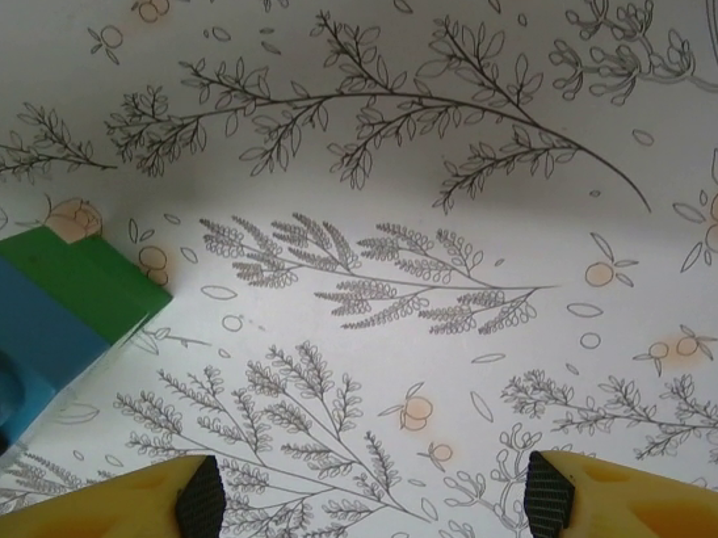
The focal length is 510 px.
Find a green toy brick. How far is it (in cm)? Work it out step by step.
Position in the image: (92, 291)
Edges: (17, 235), (134, 329)
Span in the image = √((134 − 17)² + (329 − 235)²) = 150 px
Physical span ≈ 3.9 cm
Depth = focal length × physical span / span in the image = 510 × 3.9 / 150 = 13.3 cm
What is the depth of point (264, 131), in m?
0.149
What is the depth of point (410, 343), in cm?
16.9
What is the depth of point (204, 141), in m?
0.150
